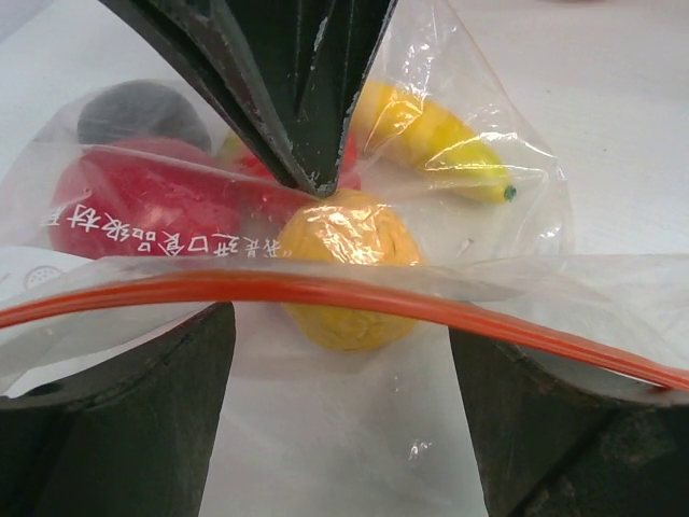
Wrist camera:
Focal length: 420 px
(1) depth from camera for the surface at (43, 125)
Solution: 33cm
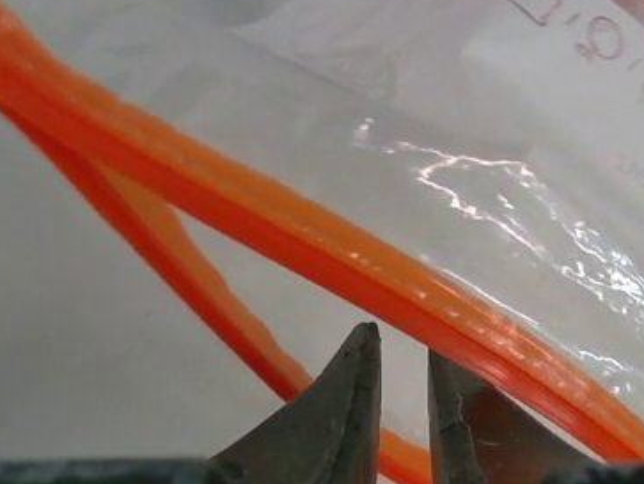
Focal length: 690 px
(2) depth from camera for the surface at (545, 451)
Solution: 8cm
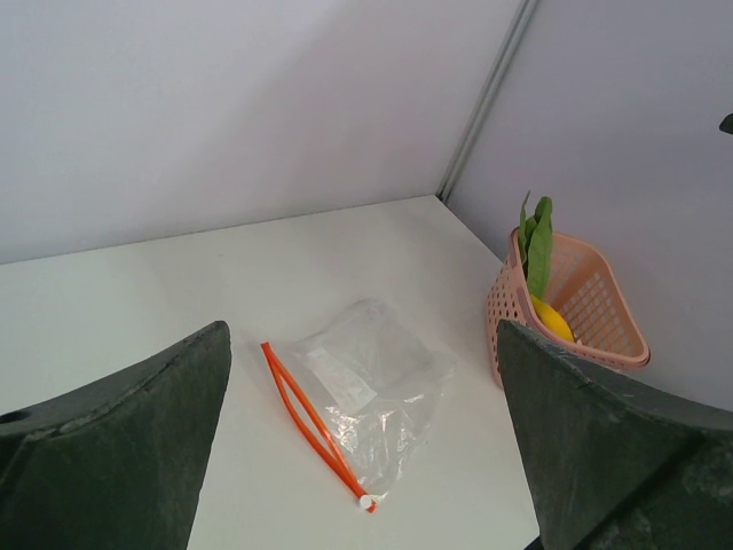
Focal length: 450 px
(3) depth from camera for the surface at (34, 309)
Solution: 63cm
